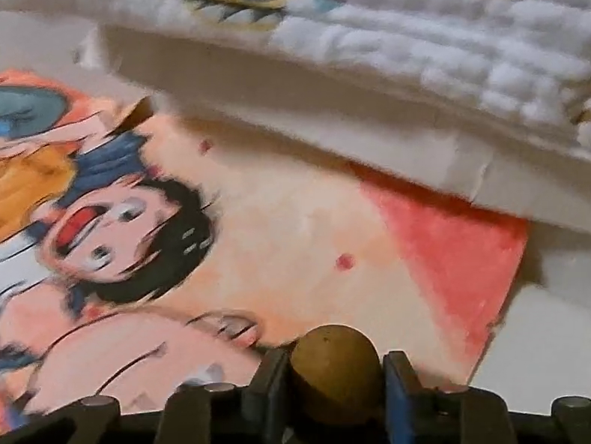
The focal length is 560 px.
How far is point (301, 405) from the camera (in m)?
0.137
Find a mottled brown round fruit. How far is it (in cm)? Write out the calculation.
Pixel: (335, 362)
Endpoints: (329, 325), (346, 425)
Size in pixels = √((346 − 329)² + (425 − 325)²) = 101 px
Actual size ≈ 2.6 cm
Depth = focal length × actual size ÷ size in pixels = 560 × 2.6 ÷ 101 = 14.4 cm
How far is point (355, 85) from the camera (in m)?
0.183
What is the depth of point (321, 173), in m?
0.234
